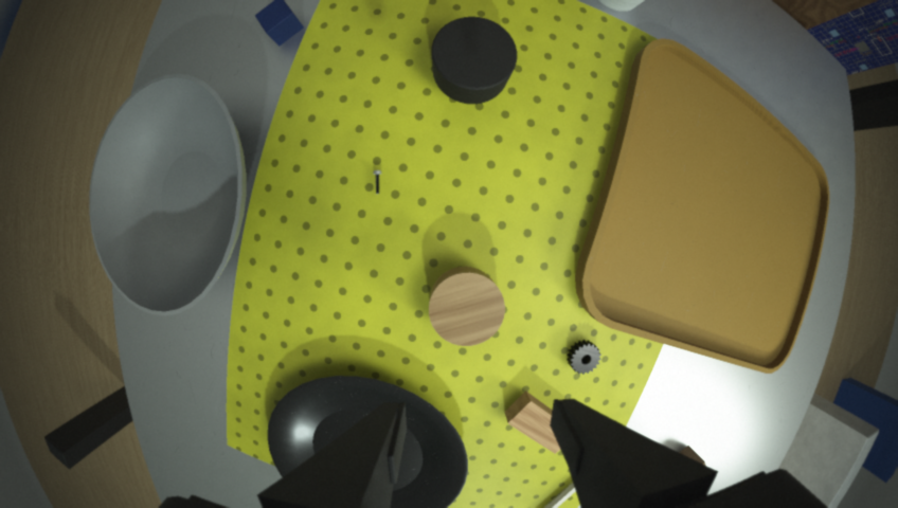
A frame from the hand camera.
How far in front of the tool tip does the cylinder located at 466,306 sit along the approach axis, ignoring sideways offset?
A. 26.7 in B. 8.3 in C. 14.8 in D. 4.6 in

D

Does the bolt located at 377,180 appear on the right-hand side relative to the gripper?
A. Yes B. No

B

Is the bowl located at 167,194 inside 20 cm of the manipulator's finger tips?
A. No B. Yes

A

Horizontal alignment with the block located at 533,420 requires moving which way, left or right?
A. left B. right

B

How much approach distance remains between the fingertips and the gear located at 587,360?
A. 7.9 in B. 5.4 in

B

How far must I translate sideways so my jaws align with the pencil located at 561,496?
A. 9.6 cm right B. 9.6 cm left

A

